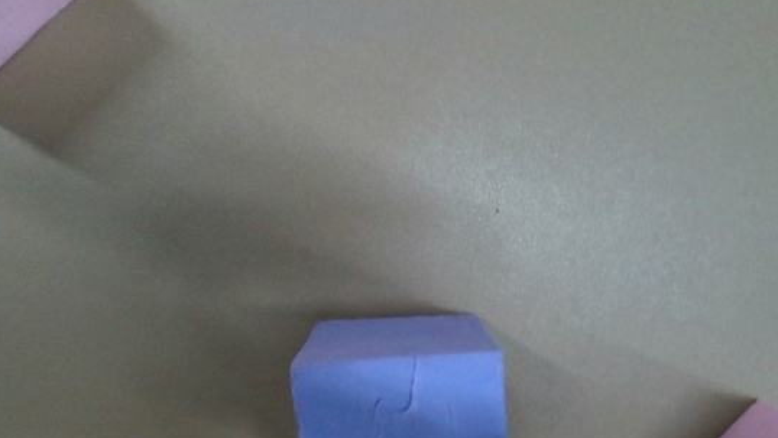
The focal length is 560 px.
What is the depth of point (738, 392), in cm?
22.0
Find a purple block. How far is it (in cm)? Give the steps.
Position in the image: (398, 396)
Edges: (299, 437), (506, 424)
Apparent size = √((506 − 299)² + (437 − 424)²) = 207 px
Physical size ≈ 5.8 cm
Depth = focal length × physical size ÷ apparent size = 560 × 5.8 ÷ 207 = 15.7 cm
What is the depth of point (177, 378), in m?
0.218
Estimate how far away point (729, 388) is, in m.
0.220
